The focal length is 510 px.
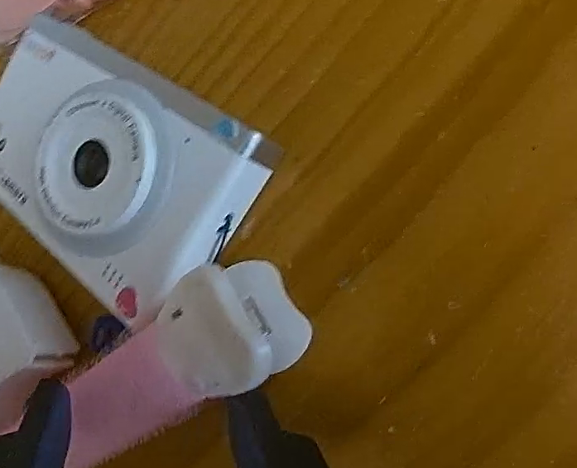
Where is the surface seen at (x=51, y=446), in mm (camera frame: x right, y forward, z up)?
(-45, 86, -42)

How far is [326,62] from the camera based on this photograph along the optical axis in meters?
0.13

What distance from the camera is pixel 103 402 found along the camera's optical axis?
0.11 meters

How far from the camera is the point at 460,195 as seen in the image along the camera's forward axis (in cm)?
11.6

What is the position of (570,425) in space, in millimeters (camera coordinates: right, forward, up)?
(71, 103, -43)

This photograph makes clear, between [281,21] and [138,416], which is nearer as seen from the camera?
[138,416]

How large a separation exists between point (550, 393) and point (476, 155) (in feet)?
0.19

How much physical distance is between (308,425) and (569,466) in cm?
7.0

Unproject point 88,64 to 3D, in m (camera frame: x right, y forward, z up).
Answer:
(-0.052, 0.126, 0.047)

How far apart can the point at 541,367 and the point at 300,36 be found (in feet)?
0.33

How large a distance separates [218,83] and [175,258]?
5.3 cm

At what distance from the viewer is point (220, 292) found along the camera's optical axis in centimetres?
10.0

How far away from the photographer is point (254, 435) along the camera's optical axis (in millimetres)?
92

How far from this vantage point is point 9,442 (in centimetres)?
8.0

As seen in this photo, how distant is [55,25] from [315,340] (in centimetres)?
11.6

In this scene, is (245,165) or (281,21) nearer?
(245,165)

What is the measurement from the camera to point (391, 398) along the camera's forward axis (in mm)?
118

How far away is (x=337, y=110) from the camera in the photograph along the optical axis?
0.412 feet

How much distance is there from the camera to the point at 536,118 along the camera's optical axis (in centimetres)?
11.1

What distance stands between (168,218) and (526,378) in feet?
0.30

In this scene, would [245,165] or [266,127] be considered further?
[266,127]
